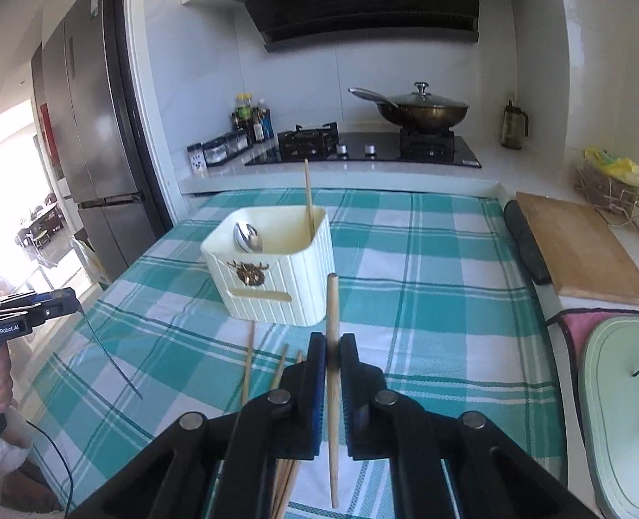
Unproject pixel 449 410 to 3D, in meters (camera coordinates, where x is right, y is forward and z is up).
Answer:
(0.141, 0.256, -0.165)

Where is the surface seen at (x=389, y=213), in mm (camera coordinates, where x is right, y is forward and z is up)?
(158, 623, 103)

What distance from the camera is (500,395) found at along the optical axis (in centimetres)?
25.1

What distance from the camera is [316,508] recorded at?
7.56 inches

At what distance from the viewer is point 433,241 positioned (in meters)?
0.515

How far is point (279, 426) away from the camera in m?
0.068

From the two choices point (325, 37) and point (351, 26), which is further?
point (325, 37)

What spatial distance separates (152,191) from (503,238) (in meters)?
1.083

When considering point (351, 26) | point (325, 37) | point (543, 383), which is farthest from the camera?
point (325, 37)

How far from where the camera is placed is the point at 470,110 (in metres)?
0.951

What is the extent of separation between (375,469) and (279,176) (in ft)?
2.436

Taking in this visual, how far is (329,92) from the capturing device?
1.112 meters

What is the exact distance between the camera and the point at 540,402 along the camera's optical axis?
0.222 m

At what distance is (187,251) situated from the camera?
61.1 centimetres

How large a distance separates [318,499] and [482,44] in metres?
1.399

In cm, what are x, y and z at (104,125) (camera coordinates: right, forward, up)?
(-85.7, 79.4, 53.1)

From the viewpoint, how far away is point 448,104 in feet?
2.326

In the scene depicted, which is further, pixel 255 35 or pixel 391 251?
pixel 255 35

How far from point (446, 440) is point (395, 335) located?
1.015 feet

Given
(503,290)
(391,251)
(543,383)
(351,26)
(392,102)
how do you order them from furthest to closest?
1. (351,26)
2. (392,102)
3. (391,251)
4. (503,290)
5. (543,383)

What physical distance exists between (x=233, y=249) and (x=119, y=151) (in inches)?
33.91

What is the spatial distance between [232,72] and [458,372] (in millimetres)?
1401
